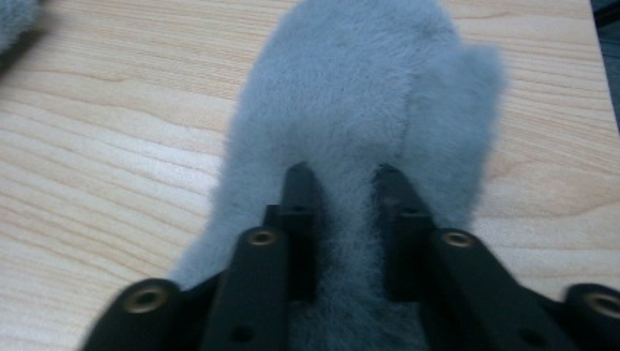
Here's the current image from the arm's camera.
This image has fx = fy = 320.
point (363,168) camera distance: 102 mm
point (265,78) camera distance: 141 mm
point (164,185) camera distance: 131 mm
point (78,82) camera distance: 162 mm
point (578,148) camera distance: 132 mm
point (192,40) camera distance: 174 mm
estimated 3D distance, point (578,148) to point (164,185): 174 mm
